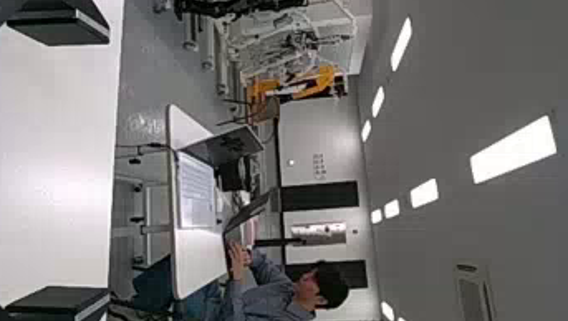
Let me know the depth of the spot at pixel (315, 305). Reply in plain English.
Looking through the camera, the spot at pixel (315, 305) is about 1.71 m away.
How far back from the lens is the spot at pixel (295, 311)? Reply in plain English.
The estimated depth of the spot at pixel (295, 311) from the camera is 1.69 m.
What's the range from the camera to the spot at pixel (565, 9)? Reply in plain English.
In this image, the depth of the spot at pixel (565, 9) is roughly 2.18 m.
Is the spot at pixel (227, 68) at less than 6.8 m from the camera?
yes
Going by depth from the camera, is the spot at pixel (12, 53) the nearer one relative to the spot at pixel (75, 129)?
yes
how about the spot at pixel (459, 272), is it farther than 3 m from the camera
yes
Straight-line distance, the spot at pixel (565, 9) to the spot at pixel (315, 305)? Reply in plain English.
A string stretched from the spot at pixel (565, 9) to the spot at pixel (315, 305) would measure 2.27 m.
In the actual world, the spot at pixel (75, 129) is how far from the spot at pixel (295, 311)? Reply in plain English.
A straight line from the spot at pixel (75, 129) to the spot at pixel (295, 311) would be 1.47 m long.
